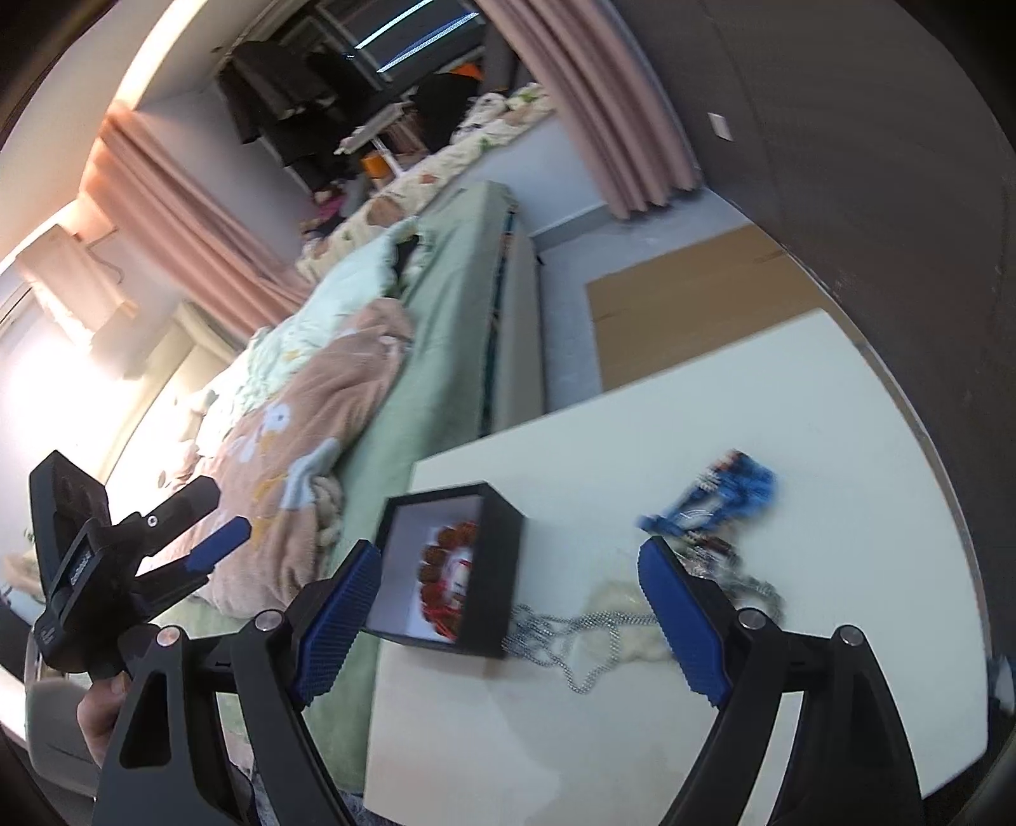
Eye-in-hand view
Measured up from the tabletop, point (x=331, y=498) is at two centimetres.
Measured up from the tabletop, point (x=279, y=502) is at seven centimetres.
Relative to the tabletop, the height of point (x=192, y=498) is twenty-two centimetres.
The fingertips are fourteen centimetres off the tabletop.
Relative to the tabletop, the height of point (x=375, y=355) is three centimetres.
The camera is twenty-four centimetres above the tabletop.
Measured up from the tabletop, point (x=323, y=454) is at five centimetres.
